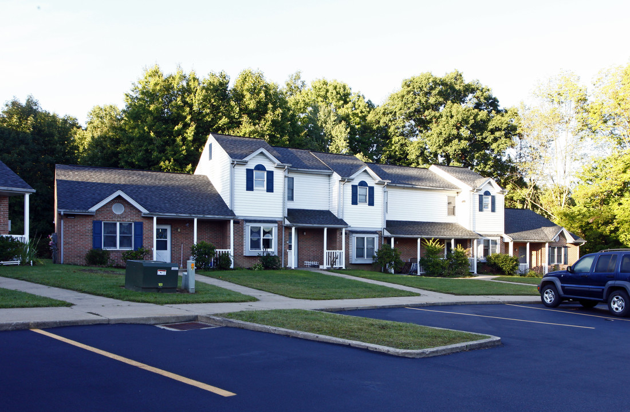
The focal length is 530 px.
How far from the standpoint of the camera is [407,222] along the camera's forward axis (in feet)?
114

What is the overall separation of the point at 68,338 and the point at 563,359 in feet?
27.0

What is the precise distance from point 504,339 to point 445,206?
26.8 m

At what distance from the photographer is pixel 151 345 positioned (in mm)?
8555

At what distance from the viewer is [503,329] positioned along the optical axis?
1170 cm

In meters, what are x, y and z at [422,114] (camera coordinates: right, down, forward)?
(10.75, -9.10, 52.38)

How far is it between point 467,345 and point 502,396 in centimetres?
284

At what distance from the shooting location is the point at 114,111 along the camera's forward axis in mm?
50531

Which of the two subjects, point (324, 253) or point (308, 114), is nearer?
point (324, 253)

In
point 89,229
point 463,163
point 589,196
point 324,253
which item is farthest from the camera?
point 463,163

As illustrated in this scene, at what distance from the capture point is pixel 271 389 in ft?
20.2

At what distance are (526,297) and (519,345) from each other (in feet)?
36.8

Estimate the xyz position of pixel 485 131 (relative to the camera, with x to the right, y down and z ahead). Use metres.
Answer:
(15.95, -6.99, 49.22)

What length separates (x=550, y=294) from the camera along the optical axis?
675 inches

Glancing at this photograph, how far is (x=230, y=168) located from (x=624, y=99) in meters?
30.8

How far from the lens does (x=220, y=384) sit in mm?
6289

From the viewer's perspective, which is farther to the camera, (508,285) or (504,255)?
(504,255)

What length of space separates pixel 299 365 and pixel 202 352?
167cm

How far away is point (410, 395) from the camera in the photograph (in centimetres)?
611

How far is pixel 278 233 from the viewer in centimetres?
2877

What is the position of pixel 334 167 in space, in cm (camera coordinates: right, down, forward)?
(117, -233, 3219)

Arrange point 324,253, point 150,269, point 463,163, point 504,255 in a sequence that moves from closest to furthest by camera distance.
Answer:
point 150,269
point 324,253
point 504,255
point 463,163
